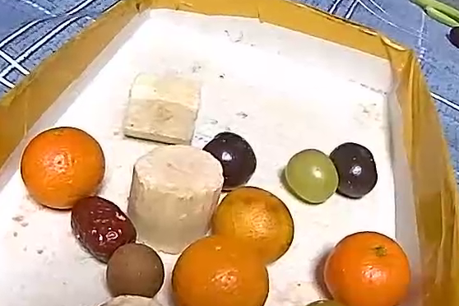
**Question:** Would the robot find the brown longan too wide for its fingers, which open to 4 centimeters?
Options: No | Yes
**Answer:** No

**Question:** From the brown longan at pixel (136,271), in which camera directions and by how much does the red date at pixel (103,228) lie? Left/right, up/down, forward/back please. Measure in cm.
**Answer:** Left 1.4 centimeters, then up 1.5 centimeters, then forward 1.3 centimeters

